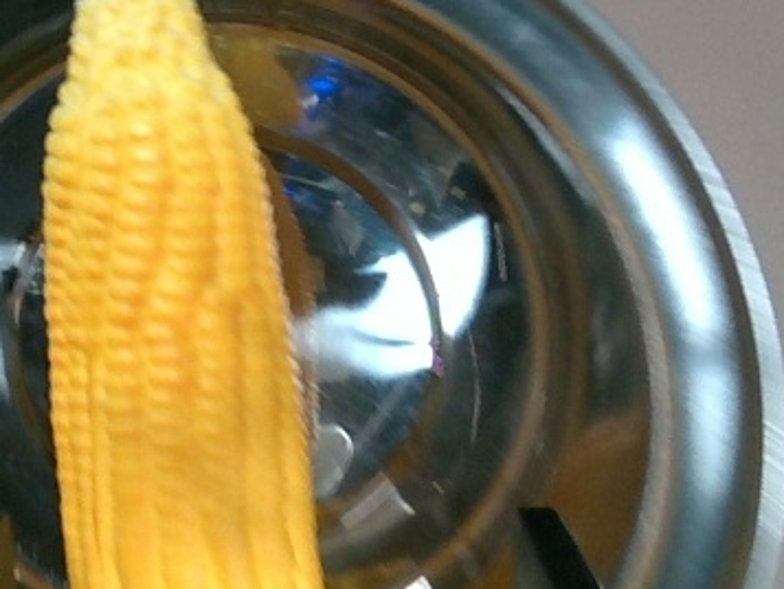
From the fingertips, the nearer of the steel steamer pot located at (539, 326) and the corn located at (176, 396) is the corn.
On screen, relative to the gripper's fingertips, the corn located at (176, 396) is higher.
